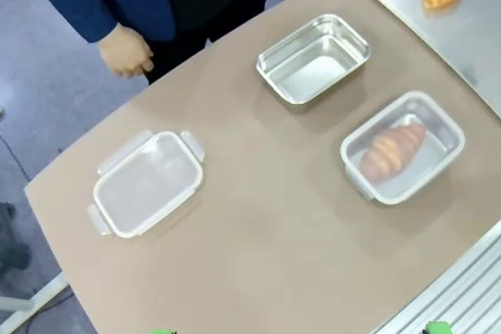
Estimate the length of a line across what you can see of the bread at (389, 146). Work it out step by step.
Actual size ~ 7.1 cm
Endpoints: (377, 134), (407, 164)
Size in the image = sqrt((407 - 377)**2 + (164 - 134)**2) = 42 px
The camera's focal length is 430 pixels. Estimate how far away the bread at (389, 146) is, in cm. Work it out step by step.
Distance = focal length * actual size / size in the image = 430 * 7.1 / 42 = 72.7 cm
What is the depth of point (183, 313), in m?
0.67
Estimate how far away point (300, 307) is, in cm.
67.2
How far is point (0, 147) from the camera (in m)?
1.71
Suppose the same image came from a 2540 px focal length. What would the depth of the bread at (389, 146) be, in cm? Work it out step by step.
Distance = focal length * actual size / size in the image = 2540 * 7.1 / 42 = 429.4 cm
